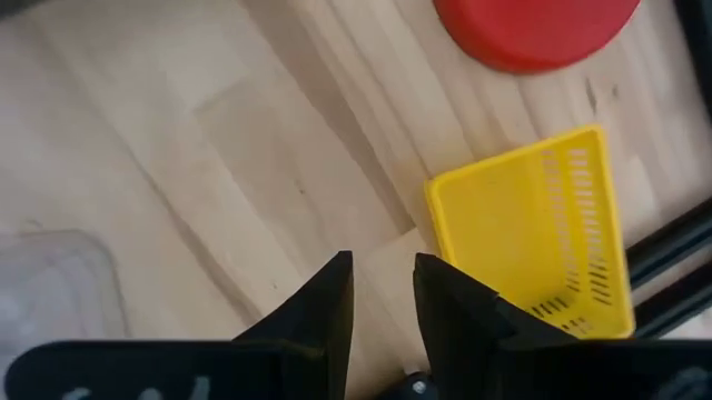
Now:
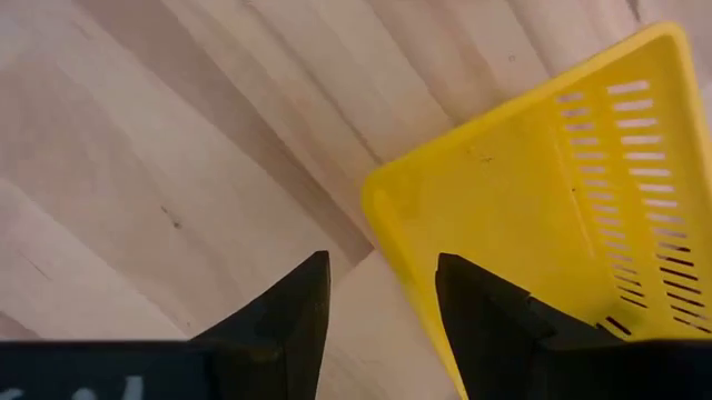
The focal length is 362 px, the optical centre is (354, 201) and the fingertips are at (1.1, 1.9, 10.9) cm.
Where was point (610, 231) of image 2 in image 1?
[564, 242]
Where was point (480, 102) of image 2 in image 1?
[492, 146]
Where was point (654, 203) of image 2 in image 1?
[590, 232]
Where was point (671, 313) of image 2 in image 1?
[596, 299]
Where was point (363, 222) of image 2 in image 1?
[413, 209]
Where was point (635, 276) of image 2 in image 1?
[576, 273]
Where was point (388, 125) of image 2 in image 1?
[436, 151]
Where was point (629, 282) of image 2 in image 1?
[571, 276]
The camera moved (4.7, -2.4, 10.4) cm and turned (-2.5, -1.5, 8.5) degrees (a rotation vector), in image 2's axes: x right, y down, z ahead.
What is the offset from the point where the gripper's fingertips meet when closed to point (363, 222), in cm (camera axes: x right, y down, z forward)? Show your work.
Match in image 1: (413, 209)
Lens distortion: small
Corrected for the turn = (413, 209) rotated by (2.5, 1.5, -8.5) degrees = (422, 184)
Disparity in x = 422 − 363 = 59 px
Pixels from centre = 422 − 354 = 68 px
Depth = (focal length × move right − pixels from centre × move ahead) / disparity = (362 × 4.7 − 68 × 10.4) / 59 = (1701.4 − 707.2) / 59 = 994.2 / 59 = 16.9 cm
Right of the camera = (x − centre x) × depth / focal length = (363 − 354) × 16.9 / 362 = 0.4 cm
Down from the camera = (y − centre y) × depth / focal length = (222 − 201) × 16.9 / 362 = 1.0 cm
From the fingertips = (right, down, depth) − fingertips = (0.4, 1.0, 16.9) − (1.1, 1.9, 10.9) = (-0.7, -0.9, 6.0) cm
Would closing now pinch that exact spot? no
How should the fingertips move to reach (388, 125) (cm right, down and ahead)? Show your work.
Match in image 1: (436, 151)
Lens distortion: small
Corrected for the turn = (436, 151) rotated by (2.5, 1.5, -8.5) degrees = (437, 122)
Disparity in x = 437 − 388 = 49 px
Pixels from centre = 437 − 354 = 83 px
Depth = (focal length × move right − pixels from centre × move ahead) / disparity = (362 × 4.7 − 83 × 10.4) / 49 = (1701.4 − 863.2) / 49 = 838.2 / 49 = 17.1 cm
Right of the camera = (x − centre x) × depth / focal length = (388 − 354) × 17.1 / 362 = 1.6 cm
Down from the camera = (y − centre y) × depth / focal length = (125 − 201) × 17.1 / 362 = -3.6 cm
From the fingertips = (right, down, depth) − fingertips = (1.6, -3.6, 17.1) − (1.1, 1.9, 10.9) = (0.5, -5.5, 6.2) cm
Would closing now pinch that exact spot? no
